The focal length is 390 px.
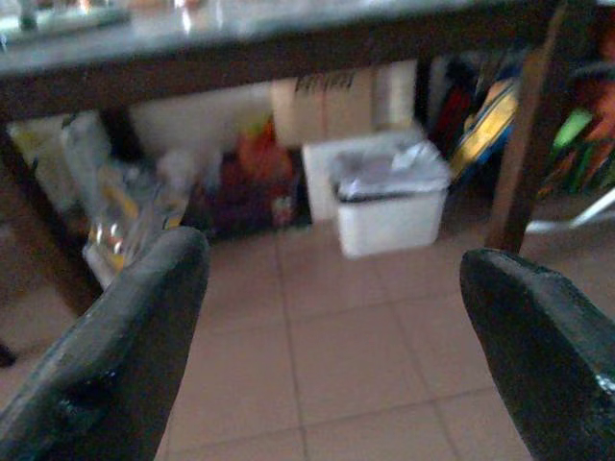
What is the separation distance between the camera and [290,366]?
92.1cm

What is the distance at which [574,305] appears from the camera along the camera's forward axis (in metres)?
0.068

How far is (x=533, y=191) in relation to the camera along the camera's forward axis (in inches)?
34.28

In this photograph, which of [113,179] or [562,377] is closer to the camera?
[562,377]

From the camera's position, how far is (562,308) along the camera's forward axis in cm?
6.8

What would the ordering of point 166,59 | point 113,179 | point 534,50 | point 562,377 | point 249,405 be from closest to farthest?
point 562,377, point 166,59, point 534,50, point 249,405, point 113,179

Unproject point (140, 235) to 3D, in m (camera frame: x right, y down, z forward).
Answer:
(-0.473, 0.015, 1.084)

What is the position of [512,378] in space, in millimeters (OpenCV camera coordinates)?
(41, 30, 79)

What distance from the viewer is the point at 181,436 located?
2.712 feet

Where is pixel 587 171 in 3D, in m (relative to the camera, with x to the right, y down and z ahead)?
(0.854, -0.183, 1.199)

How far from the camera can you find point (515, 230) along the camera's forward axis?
93.3cm

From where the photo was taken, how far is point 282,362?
0.931m

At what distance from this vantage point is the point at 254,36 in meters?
0.576

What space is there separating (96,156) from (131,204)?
19.3 centimetres

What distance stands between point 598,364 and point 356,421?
2.767 ft

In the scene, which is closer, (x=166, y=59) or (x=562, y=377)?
(x=562, y=377)

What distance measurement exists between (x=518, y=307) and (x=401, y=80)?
118.4 centimetres

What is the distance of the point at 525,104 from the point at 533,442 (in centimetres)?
84.8

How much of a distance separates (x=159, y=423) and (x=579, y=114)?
129.6 centimetres

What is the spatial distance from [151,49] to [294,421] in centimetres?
74.4

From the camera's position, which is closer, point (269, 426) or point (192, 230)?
point (192, 230)

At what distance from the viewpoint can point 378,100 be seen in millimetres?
1169

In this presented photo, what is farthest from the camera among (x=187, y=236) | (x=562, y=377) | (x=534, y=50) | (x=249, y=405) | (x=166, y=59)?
(x=249, y=405)
